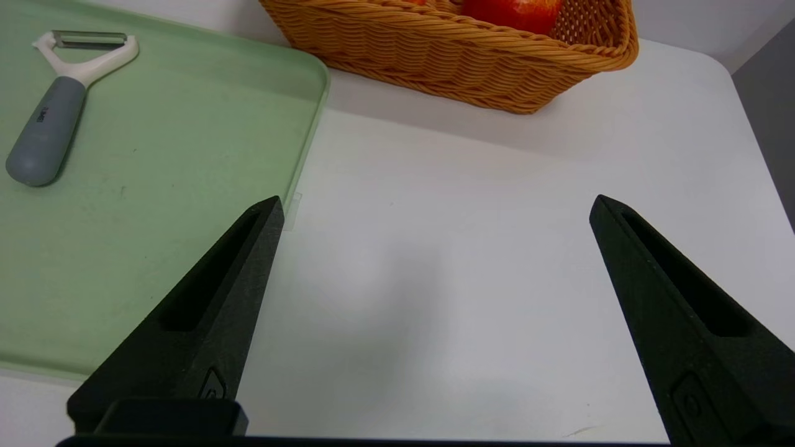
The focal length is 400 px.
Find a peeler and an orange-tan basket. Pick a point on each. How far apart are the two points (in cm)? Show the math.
Peeler: at (34, 160), depth ≈ 24.0 cm
Orange-tan basket: at (418, 47), depth ≈ 29.2 cm
Gap in the image plane ≈ 25.0 cm
Depth gap = 29.2 − 24.0 = 5.2 cm
Distance = √(gap in the image plane² + depth gap²) = √(25.0² + 5.2²) = 25.5 cm
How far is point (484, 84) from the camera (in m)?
0.321
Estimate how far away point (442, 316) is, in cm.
25.1
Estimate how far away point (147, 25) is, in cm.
32.6
